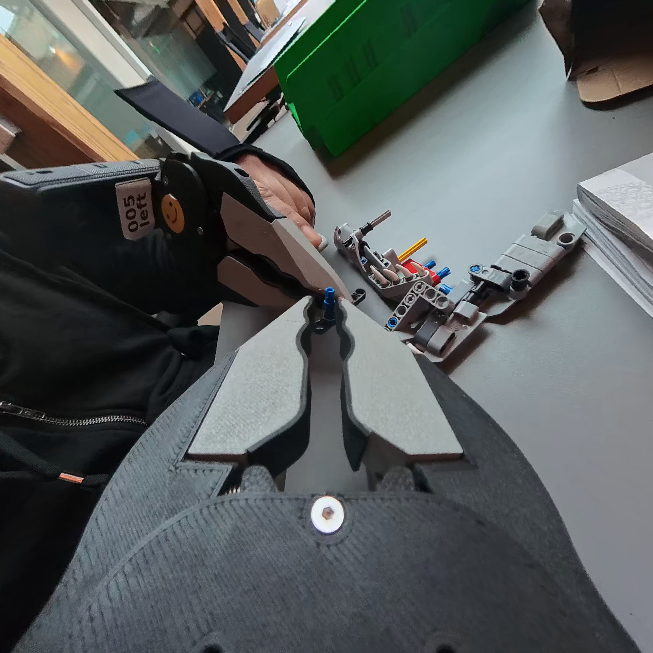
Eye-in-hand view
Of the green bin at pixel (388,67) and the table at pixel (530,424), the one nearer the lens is the table.
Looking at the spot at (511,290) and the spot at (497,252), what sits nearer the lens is the spot at (511,290).
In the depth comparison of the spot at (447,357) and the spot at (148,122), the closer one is the spot at (447,357).
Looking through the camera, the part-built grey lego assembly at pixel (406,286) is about 0.165 metres away.
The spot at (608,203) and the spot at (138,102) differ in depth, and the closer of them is the spot at (608,203).
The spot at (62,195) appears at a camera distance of 0.139 metres.
